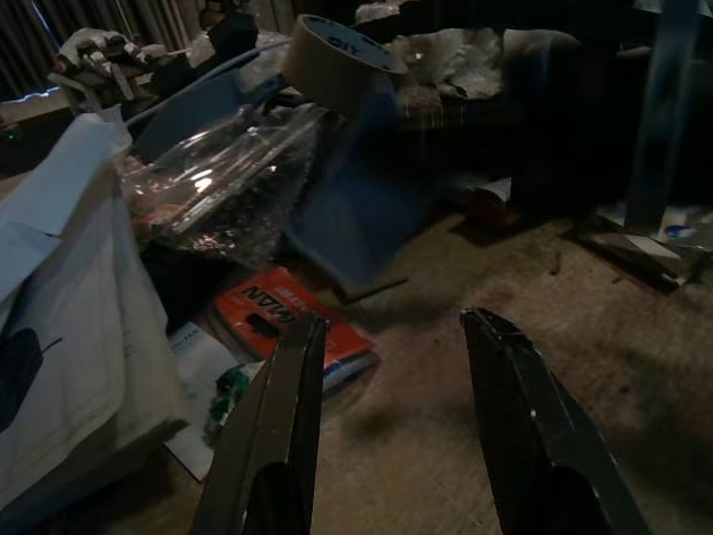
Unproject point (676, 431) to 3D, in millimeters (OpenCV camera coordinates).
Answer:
(116, 59, 167)

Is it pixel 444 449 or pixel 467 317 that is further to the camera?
pixel 444 449

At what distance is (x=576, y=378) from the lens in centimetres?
19.1

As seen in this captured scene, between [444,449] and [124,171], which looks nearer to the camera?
[444,449]

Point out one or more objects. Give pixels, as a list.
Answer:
- crinkly clear bag (217,183)
- flat orange packet (285,319)

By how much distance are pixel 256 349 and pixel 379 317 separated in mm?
62

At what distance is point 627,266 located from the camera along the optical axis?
238 millimetres

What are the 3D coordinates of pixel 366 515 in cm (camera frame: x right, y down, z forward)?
(0.3, 8.3, 15.7)

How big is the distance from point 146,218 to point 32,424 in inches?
4.53

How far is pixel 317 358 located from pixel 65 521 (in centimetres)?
14.7

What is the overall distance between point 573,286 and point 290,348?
190 millimetres

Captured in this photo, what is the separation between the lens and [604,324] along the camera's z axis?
0.21 metres

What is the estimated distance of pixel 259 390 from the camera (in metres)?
0.08

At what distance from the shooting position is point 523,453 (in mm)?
74

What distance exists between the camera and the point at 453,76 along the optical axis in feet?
0.98

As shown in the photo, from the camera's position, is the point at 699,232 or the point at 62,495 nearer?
the point at 62,495

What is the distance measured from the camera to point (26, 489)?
0.481ft

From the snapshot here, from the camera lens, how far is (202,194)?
24.8cm
